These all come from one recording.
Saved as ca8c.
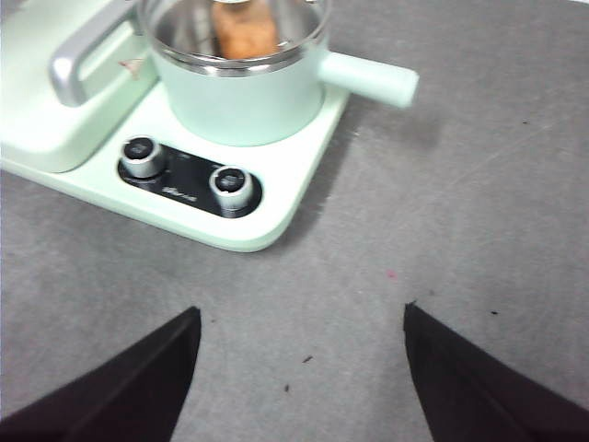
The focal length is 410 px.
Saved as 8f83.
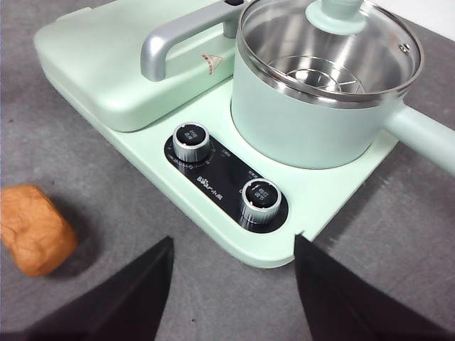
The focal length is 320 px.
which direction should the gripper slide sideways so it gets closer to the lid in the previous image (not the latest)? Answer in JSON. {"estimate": "left"}
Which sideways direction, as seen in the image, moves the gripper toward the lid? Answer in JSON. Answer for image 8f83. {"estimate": "right"}
